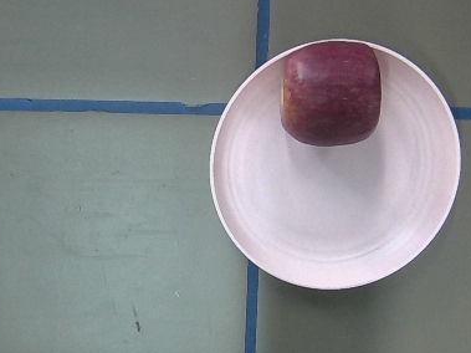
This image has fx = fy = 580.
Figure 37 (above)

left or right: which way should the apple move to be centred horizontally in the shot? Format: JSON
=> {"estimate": "left"}
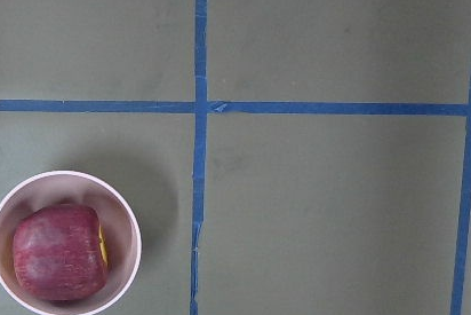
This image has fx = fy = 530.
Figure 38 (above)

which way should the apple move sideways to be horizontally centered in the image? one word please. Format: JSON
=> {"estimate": "right"}
